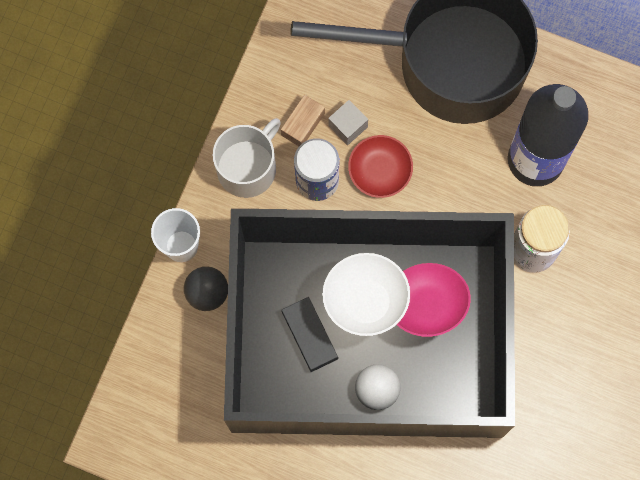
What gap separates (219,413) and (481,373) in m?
0.393

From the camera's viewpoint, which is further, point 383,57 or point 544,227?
point 383,57

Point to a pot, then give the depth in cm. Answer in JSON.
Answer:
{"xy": [455, 54], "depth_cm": 248.5}

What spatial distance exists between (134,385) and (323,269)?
33.1 centimetres

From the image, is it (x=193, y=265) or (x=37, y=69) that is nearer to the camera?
(x=193, y=265)

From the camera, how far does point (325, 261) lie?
241.6cm

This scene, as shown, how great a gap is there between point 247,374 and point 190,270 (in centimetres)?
18.1

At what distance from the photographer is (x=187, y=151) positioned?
135.04 inches

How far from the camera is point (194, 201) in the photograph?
244.1 centimetres

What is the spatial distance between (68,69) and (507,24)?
1.288 meters

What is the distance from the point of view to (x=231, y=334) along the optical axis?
87.54 inches

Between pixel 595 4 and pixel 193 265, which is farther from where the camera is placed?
pixel 595 4

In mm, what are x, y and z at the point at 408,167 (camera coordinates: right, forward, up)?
(135, 2434, 110)

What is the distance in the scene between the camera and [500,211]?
2434mm

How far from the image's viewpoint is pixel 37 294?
336.4 cm

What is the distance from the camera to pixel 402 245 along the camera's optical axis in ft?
7.941

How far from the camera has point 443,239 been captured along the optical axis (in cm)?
237.8

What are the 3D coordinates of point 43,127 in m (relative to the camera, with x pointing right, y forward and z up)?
(-0.595, 3.444, 0.242)

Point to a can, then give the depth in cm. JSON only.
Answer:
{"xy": [316, 169], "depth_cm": 232.4}
